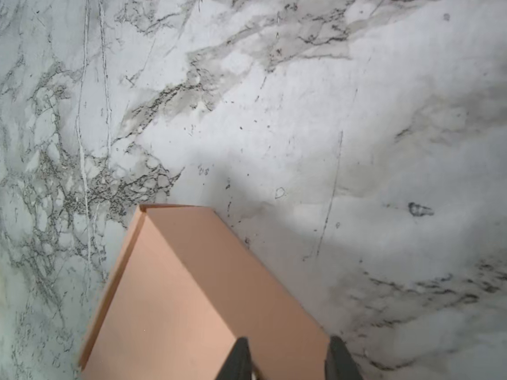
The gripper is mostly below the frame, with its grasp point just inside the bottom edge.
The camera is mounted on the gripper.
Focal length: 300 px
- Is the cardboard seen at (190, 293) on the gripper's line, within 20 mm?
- no
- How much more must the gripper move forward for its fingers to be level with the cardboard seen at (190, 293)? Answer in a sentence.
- Ignoring sideways offset, the cardboard seen at (190, 293) is ahead of the fingertips along the approach axis by 2.0 cm.
